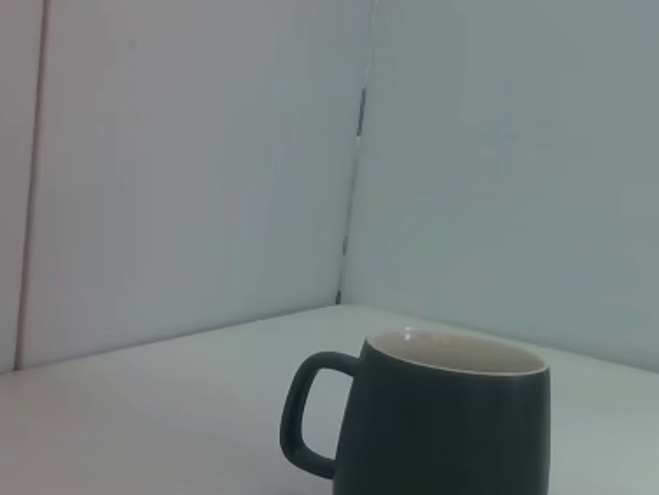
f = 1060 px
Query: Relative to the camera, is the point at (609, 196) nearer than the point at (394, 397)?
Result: No.
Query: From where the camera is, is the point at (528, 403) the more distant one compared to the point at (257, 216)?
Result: No.
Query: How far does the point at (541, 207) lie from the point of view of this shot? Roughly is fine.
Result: 90 centimetres.
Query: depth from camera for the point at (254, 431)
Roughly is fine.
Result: 60 centimetres.
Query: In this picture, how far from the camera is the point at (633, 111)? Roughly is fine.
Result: 86 centimetres.
